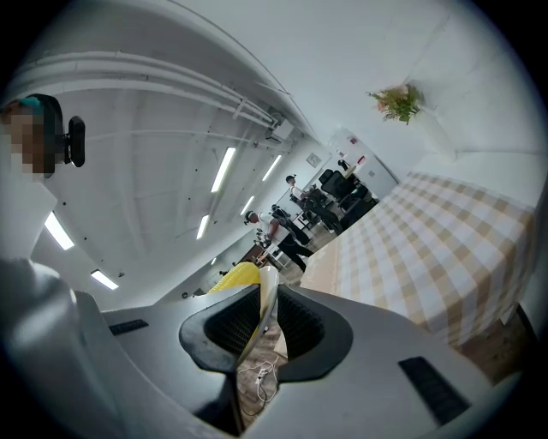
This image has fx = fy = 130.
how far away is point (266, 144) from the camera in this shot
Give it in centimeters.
~244.6 cm
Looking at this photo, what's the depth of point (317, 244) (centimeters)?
~249.5 cm
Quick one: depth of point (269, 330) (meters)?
~1.452 m
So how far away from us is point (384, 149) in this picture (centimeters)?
~66.1 cm
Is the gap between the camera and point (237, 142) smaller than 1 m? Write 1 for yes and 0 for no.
0
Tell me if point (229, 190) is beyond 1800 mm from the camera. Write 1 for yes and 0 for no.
1
